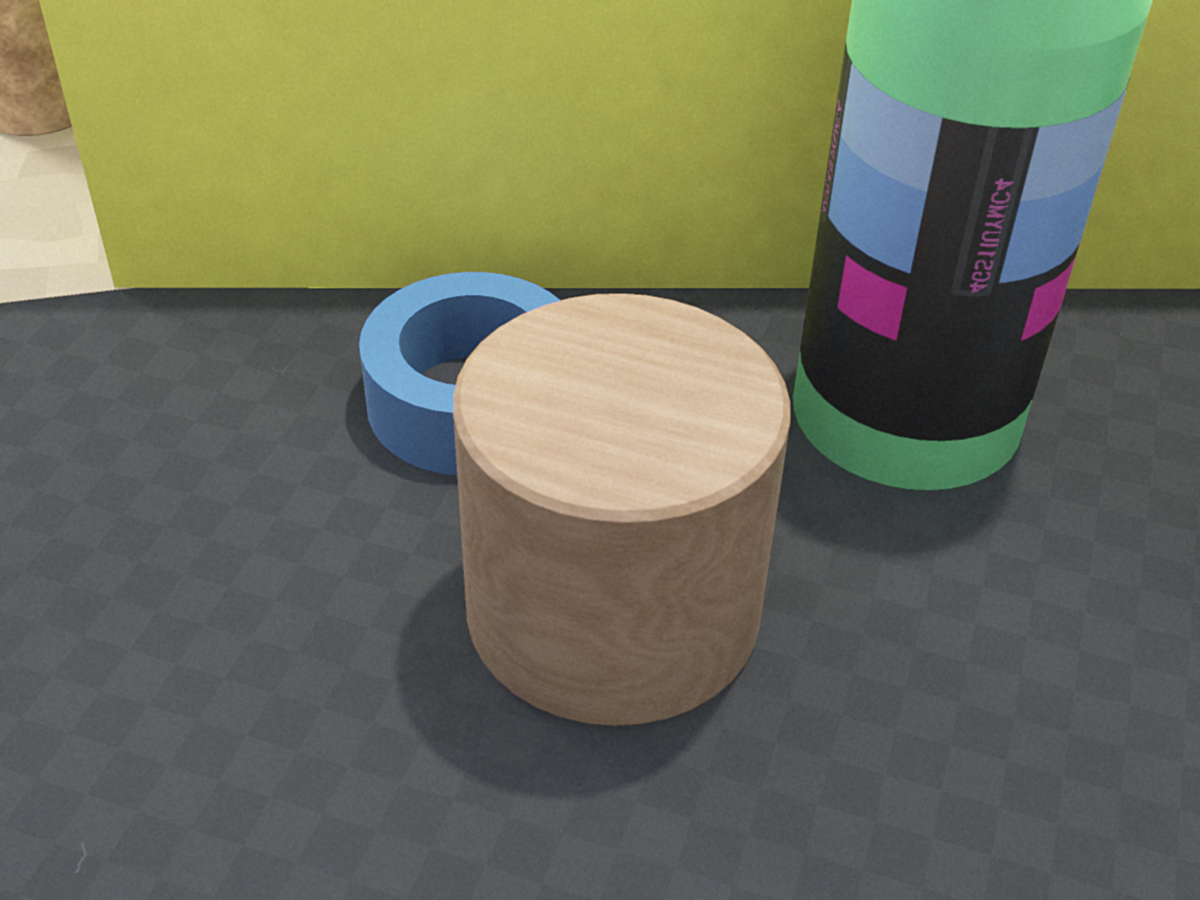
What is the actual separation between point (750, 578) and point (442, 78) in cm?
14.1

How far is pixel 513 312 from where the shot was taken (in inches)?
13.59

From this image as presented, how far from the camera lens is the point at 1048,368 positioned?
0.36 m

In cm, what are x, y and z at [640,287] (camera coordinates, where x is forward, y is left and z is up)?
(37.9, -1.0, 4.2)

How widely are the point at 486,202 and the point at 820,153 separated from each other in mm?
81

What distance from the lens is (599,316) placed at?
0.909ft

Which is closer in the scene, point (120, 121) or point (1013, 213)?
point (1013, 213)

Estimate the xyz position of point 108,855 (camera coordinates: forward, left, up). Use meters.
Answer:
(0.260, 0.086, -0.071)

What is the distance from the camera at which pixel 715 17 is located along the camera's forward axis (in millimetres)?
327

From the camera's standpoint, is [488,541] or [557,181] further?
[557,181]

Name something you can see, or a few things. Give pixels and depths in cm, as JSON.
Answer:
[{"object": "cylinder", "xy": [617, 503], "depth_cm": 24.2}]

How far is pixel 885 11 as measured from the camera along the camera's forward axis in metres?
0.26

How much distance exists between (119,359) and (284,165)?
61 mm

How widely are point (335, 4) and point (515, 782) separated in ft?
0.56

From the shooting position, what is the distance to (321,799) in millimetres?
269

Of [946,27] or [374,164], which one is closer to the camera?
[946,27]

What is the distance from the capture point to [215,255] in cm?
36.8

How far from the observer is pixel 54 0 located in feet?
1.05
